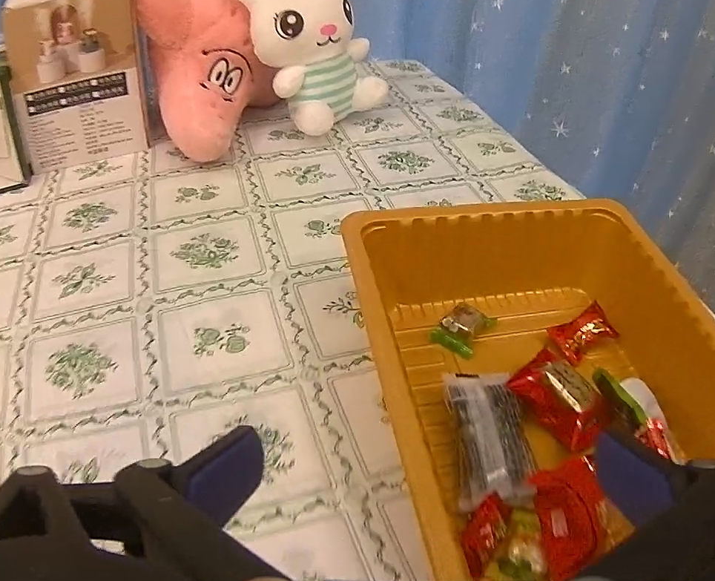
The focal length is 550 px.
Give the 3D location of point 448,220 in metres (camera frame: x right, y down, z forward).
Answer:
(0.060, -0.047, 0.366)

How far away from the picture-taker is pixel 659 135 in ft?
3.112

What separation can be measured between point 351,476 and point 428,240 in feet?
0.539

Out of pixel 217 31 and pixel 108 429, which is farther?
pixel 217 31

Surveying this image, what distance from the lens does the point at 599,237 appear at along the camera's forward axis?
38.9cm

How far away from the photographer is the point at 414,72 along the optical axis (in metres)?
0.725

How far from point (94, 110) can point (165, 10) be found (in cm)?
12.2

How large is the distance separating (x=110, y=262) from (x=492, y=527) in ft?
1.114

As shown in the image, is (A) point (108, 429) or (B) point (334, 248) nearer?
(A) point (108, 429)

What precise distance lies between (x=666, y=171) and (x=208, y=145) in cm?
94.3

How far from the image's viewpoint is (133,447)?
0.302m

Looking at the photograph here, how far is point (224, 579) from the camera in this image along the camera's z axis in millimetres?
64

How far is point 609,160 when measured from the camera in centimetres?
94.1

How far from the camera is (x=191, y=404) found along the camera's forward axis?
1.070ft

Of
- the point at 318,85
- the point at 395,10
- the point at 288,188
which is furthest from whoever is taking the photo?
the point at 395,10

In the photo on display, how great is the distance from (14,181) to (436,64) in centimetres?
63.1

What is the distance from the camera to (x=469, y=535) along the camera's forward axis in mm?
253

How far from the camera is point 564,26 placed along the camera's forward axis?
775 millimetres

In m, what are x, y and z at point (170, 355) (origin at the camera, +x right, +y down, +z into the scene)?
(-0.126, 0.042, 0.354)

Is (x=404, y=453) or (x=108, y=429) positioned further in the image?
(x=108, y=429)

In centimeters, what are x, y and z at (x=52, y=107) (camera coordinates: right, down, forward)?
(-31.4, -18.2, 47.9)

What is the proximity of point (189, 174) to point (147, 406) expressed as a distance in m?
0.262

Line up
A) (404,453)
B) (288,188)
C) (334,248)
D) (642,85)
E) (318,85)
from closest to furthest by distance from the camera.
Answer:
(404,453) < (334,248) < (288,188) < (318,85) < (642,85)
